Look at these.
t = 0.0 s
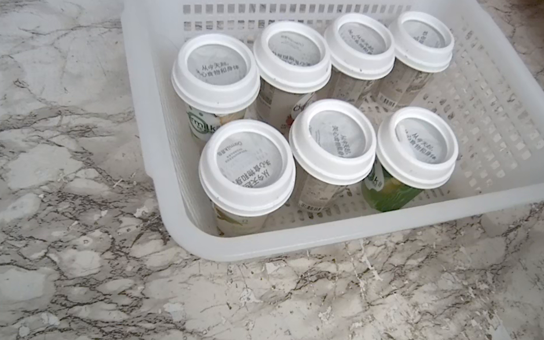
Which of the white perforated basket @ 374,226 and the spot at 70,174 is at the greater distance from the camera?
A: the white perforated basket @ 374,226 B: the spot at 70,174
B: the spot at 70,174
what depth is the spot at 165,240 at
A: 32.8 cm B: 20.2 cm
A: 32.8 cm
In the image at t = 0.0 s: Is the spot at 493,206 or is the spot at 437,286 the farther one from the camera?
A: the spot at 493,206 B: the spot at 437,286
B: the spot at 437,286
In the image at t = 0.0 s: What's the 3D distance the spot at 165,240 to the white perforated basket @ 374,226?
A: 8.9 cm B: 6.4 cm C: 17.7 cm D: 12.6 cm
C: 17.7 cm
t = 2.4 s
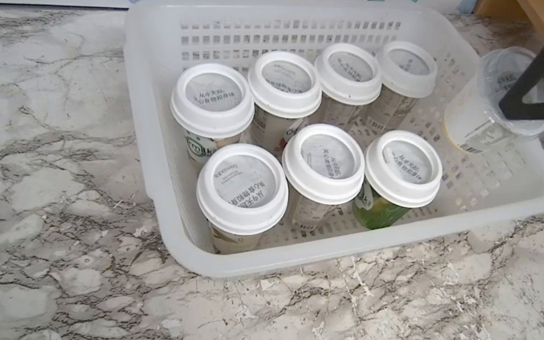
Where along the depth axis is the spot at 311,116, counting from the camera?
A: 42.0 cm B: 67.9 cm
A: 42.0 cm
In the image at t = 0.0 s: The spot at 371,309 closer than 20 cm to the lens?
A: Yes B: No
B: No
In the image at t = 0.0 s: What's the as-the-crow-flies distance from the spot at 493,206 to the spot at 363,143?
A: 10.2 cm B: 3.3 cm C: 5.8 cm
A: 10.2 cm
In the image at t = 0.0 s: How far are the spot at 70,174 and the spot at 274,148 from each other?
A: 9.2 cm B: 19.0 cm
B: 19.0 cm
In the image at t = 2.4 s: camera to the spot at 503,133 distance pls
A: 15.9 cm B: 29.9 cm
B: 29.9 cm
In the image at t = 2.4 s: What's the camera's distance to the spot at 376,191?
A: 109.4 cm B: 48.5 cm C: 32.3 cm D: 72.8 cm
C: 32.3 cm
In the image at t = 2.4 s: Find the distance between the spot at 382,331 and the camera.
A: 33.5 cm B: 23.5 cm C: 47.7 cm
A: 33.5 cm
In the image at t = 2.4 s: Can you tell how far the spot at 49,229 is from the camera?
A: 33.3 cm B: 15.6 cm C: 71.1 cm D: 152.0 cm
A: 33.3 cm
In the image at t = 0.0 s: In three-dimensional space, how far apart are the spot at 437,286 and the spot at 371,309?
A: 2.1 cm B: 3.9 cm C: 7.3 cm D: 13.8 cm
C: 7.3 cm
